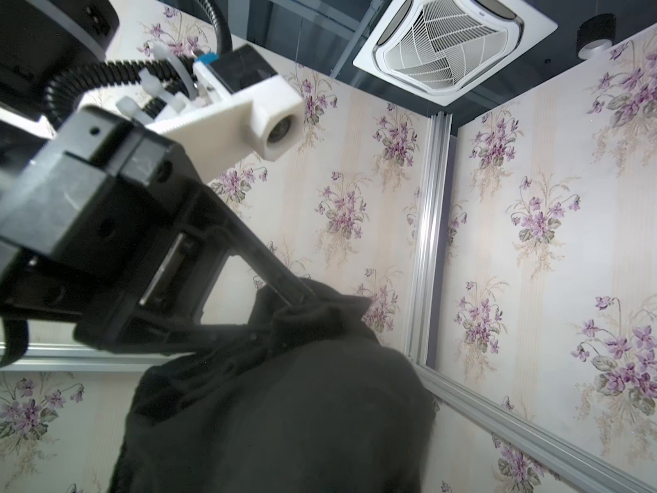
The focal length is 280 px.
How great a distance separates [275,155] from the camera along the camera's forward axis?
0.165m

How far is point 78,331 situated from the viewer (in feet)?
0.317

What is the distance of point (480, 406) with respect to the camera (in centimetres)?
44.1

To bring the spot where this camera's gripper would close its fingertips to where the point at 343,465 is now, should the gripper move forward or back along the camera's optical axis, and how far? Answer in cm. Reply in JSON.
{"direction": "back", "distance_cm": 3.3}

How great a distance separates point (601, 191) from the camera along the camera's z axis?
403 mm

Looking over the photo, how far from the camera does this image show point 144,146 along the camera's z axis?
0.091 m

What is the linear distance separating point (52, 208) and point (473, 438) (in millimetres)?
679

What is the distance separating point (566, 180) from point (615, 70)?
0.528 feet

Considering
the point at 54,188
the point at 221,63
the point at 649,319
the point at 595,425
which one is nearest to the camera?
the point at 54,188

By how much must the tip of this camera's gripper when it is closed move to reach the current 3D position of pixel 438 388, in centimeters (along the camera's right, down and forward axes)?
(20.9, 20.4, 42.8)

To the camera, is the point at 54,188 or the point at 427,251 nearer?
the point at 54,188

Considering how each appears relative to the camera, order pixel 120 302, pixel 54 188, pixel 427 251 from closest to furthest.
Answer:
pixel 54 188 → pixel 120 302 → pixel 427 251

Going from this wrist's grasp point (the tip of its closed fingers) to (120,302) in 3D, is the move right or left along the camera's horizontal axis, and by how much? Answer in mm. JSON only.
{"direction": "left", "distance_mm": 75}

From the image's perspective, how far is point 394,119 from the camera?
2.091 feet

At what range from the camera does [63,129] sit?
8.4cm

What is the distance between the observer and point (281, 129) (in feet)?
0.511

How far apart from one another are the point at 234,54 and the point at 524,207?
555 mm

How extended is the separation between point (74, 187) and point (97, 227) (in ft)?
0.039

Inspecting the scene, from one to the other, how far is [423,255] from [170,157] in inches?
24.13

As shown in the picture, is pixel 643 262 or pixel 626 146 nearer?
pixel 643 262

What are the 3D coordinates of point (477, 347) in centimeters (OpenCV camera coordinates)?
(30.5, 19.3, 55.8)

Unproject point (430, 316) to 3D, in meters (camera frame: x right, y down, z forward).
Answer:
(0.233, 0.150, 0.625)

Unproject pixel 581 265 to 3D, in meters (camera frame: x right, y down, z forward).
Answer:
(0.390, 0.027, 0.412)

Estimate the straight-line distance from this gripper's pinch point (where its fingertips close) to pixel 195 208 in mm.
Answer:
87

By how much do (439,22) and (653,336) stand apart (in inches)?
78.12

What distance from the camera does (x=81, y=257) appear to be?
0.084 m
